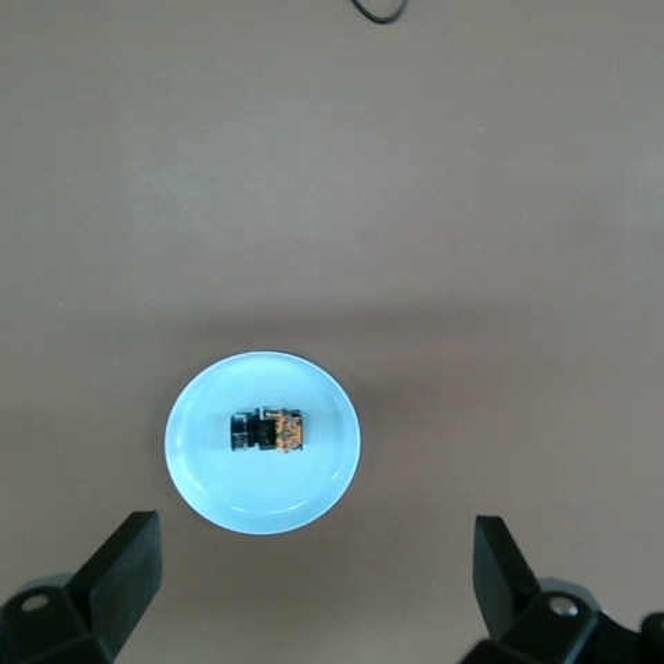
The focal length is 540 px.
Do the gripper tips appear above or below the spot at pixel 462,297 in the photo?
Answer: below
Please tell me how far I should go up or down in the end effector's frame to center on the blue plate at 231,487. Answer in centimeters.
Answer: 13.5 down
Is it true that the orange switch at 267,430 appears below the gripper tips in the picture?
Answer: no
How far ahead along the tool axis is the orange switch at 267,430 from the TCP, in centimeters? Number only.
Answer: 33.2
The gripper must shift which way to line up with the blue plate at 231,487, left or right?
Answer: left
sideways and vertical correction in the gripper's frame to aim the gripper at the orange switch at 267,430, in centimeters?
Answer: 7.0 left and 6.9 down
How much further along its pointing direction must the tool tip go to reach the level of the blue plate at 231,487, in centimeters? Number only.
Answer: 35.5
